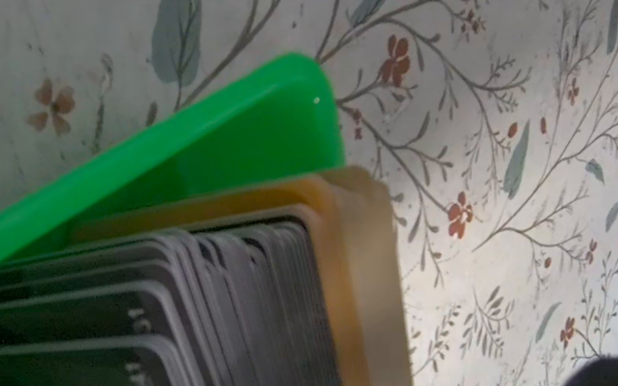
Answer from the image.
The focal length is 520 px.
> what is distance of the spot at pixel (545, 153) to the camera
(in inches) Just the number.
12.0
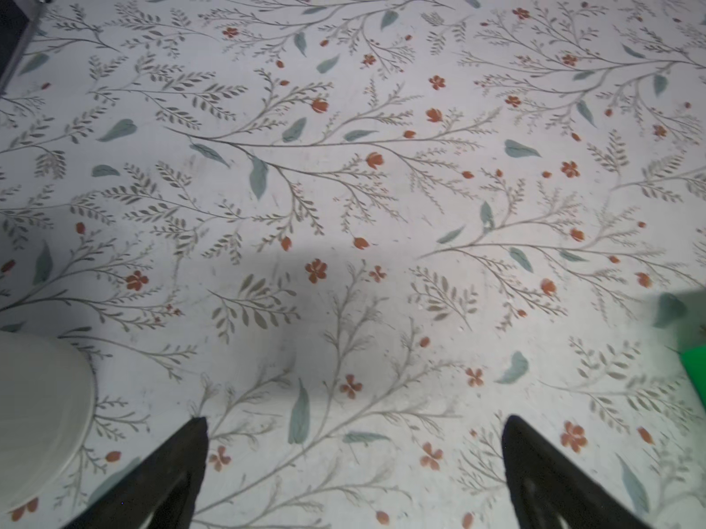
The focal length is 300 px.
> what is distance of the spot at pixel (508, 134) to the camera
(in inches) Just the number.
10.7
